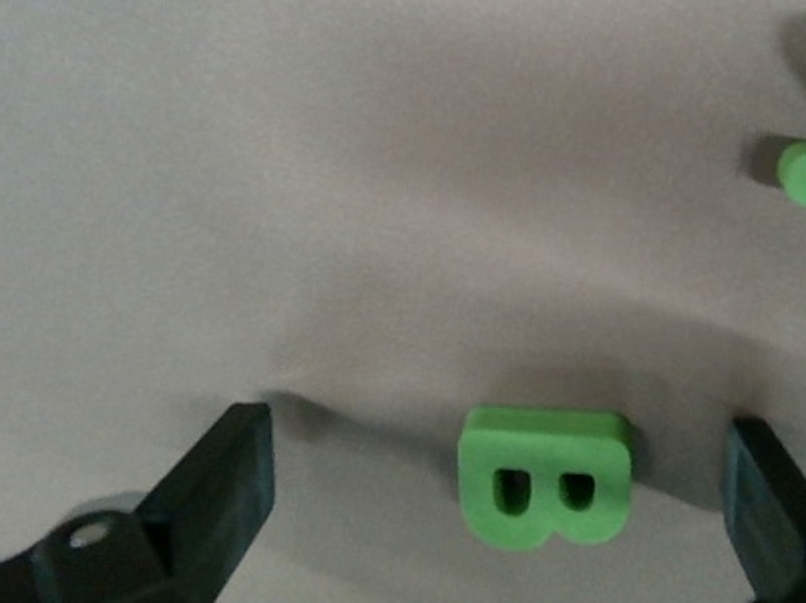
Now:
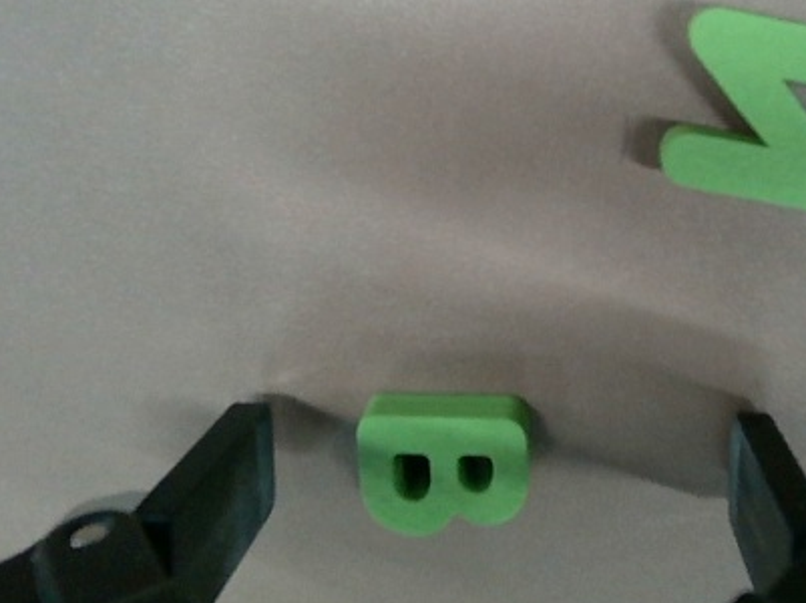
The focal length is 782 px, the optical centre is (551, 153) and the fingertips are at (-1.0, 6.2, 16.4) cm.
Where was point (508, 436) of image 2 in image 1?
[612, 455]
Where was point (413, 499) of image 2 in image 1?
[512, 514]
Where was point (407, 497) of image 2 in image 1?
[506, 512]
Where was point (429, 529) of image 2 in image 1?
[526, 545]
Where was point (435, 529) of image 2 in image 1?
[533, 545]
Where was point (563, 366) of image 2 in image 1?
[668, 386]
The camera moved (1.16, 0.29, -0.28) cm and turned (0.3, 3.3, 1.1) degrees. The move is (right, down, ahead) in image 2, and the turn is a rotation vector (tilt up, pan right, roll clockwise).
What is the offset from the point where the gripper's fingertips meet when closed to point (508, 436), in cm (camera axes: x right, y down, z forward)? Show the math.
Same point in image 1: (612, 455)
Lens distortion: small
Without the rotation = (612, 455) rotated by (-0.3, -3.3, -1.1) degrees = (573, 458)
Parallax in x = 573 - 508 = 65 px
Pixels from centre = 573 - 551 = 22 px
Depth = (focal length * move right - pixels from centre * move ahead) / parallax = (782 * 1.16 - 22 * (-0.28)) / 65 = (907.12 - (-6.16)) / 65 = 913.28 / 65 = 14.1 cm
Right of the camera = (x - centre x) * depth / focal length = (508 - 551) * 14.1 / 782 = -0.8 cm
Down from the camera = (y - centre y) * depth / focal length = (436 - 153) * 14.1 / 782 = 5.1 cm
Offset = (right, down, depth) - fingertips = (-0.8, 5.1, 14.1) - (-1.0, 6.2, 16.4) = (0.2, -1.1, -2.3) cm
Would the fingertips close on that exact spot? maybe
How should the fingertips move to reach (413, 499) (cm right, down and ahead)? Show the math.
Same point in image 1: (512, 514)
Lens distortion: small
Without the rotation = (512, 514) rotated by (-0.3, -3.3, -1.1) degrees = (474, 522)
Parallax in x = 474 - 413 = 61 px
Pixels from centre = 474 - 551 = -77 px
Depth = (focal length * move right - pixels from centre * move ahead) / parallax = (782 * 1.16 - (-77) * (-0.28)) / 61 = (907.12 - 21.56) / 61 = 885.56 / 61 = 14.5 cm
Right of the camera = (x - centre x) * depth / focal length = (413 - 551) * 14.5 / 782 = -2.6 cm
Down from the camera = (y - centre y) * depth / focal length = (499 - 153) * 14.5 / 782 = 6.4 cm
Offset = (right, down, depth) - fingertips = (-2.6, 6.4, 14.5) - (-1.0, 6.2, 16.4) = (-1.6, 0.2, -1.9) cm
Would the fingertips close on that exact spot? yes
